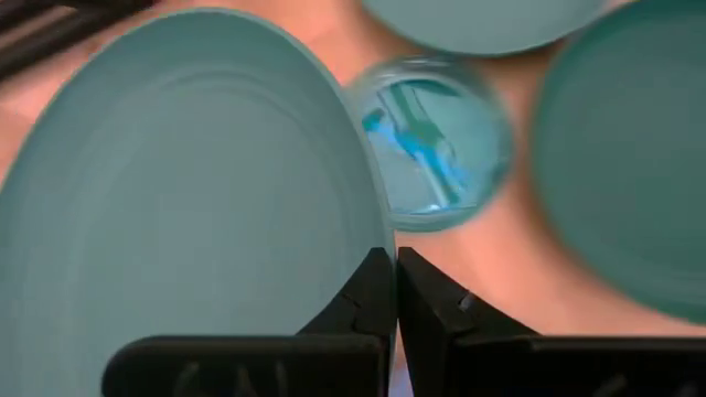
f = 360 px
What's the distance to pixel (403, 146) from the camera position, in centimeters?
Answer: Depth: 31.2 cm.
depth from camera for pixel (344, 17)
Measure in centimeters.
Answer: It's roughly 34.1 cm from the lens.
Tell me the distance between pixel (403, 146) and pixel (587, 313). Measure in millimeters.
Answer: ~196 mm
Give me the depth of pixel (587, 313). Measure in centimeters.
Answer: It's about 27.5 cm away.
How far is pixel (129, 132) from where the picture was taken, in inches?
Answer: I'd estimate 7.2 in.
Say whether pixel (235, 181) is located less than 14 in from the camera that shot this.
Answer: Yep.
